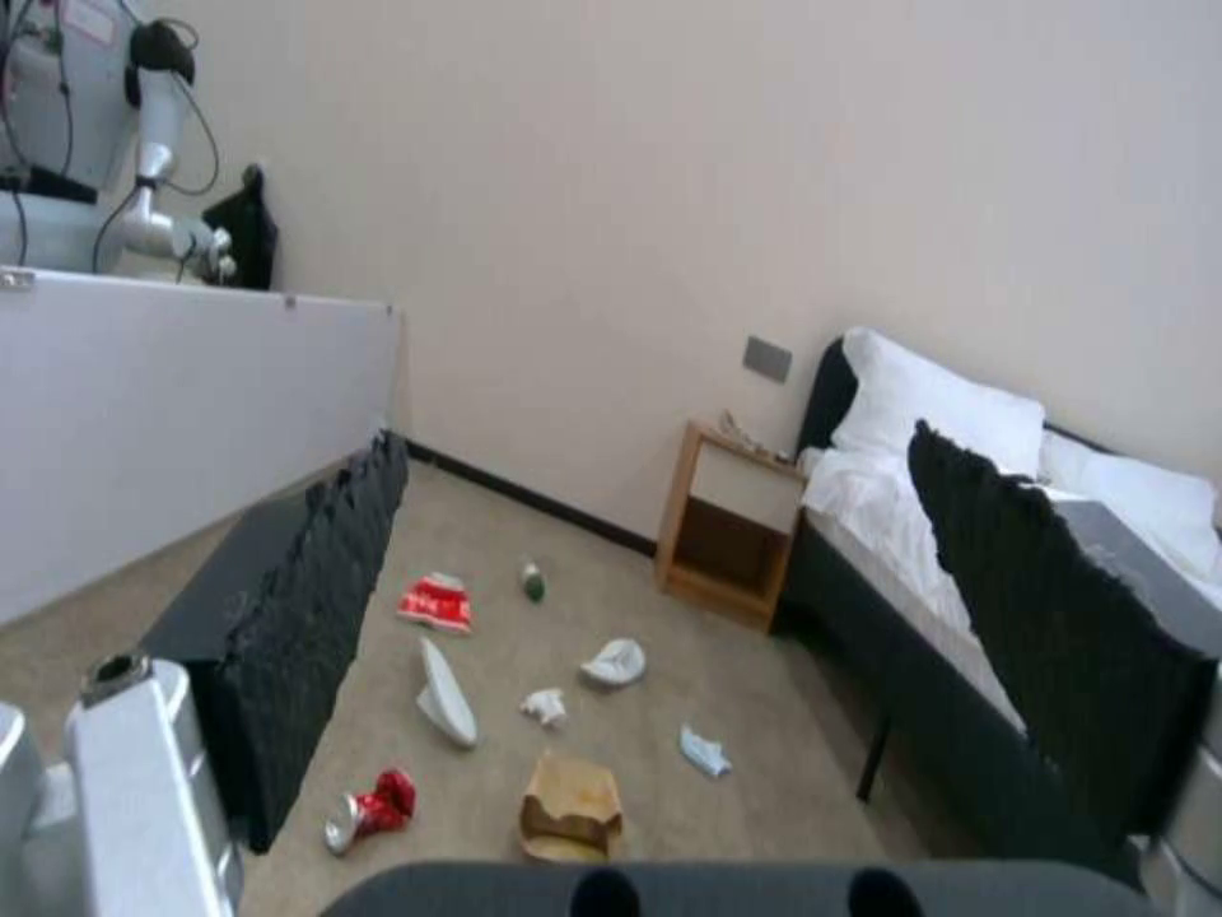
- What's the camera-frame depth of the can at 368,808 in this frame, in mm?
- Approx. 829 millimeters.
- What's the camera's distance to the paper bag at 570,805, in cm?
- Approx. 94.2 centimeters.
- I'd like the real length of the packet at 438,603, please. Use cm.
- Approx. 14.8 centimeters.
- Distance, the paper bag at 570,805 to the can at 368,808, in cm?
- Approx. 29.2 centimeters.
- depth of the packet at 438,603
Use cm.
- Approx. 139.3 centimeters.
